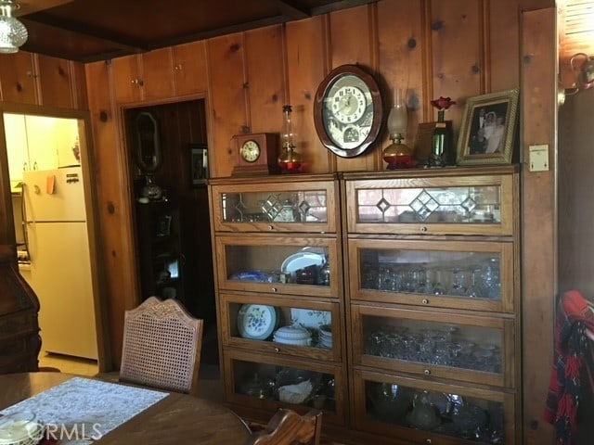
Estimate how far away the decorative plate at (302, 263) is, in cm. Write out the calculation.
Edges: (280, 266), (324, 255)
Physical span ~ 25.9 cm
Apparent span = sqrt((324 - 280)**2 + (266 - 255)**2) = 45 px
Focal length ~ 510 px
Depth = focal length * physical span / apparent span = 510 * 25.9 / 45 = 293.5 cm
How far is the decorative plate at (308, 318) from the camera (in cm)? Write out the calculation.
Edges: (290, 317), (331, 320)
Physical span ~ 23.9 cm
Apparent span = sqrt((331 - 290)**2 + (320 - 317)**2) = 41 px
Depth = focal length * physical span / apparent span = 510 * 23.9 / 41 = 297.3 cm
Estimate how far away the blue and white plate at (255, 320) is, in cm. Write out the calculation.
Edges: (237, 320), (278, 320)
Physical span ~ 24.7 cm
Apparent span = 278 - 237 = 41 px
Depth = focal length * physical span / apparent span = 510 * 24.7 / 41 = 307.2 cm
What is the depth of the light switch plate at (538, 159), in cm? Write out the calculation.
Edges: (538, 144), (538, 171)
Physical span ~ 11.6 cm
Apparent span = 171 - 144 = 27 px
Depth = focal length * physical span / apparent span = 510 * 11.6 / 27 = 219.1 cm
